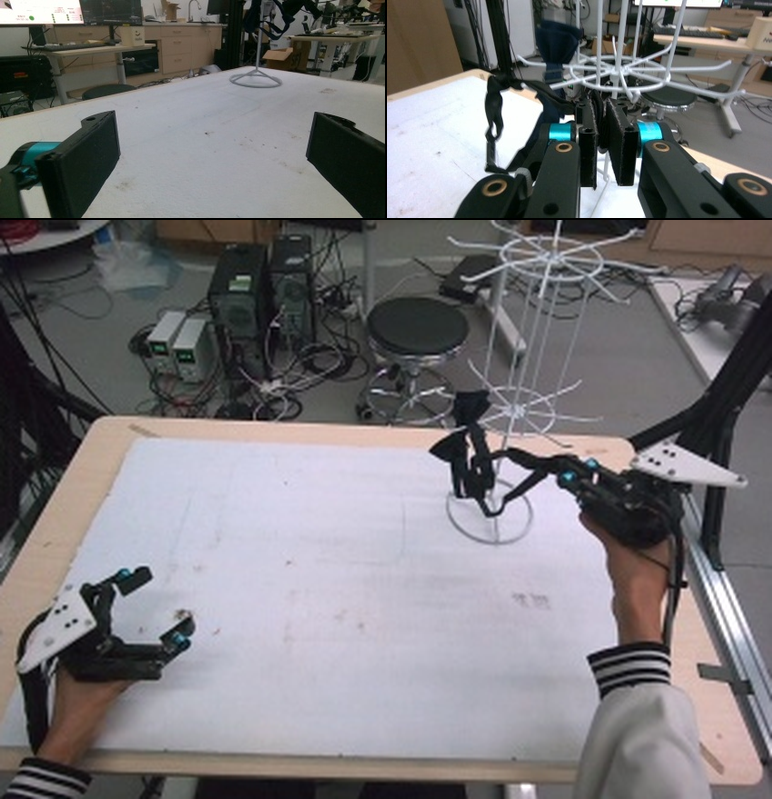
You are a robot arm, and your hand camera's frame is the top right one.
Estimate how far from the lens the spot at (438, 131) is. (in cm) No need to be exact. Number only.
43
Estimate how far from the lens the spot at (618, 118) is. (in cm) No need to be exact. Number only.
9
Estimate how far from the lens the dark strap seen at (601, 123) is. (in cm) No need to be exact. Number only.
12
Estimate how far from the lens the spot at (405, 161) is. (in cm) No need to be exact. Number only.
35
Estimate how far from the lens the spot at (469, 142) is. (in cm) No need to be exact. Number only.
40
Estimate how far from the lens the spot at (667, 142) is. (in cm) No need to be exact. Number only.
7
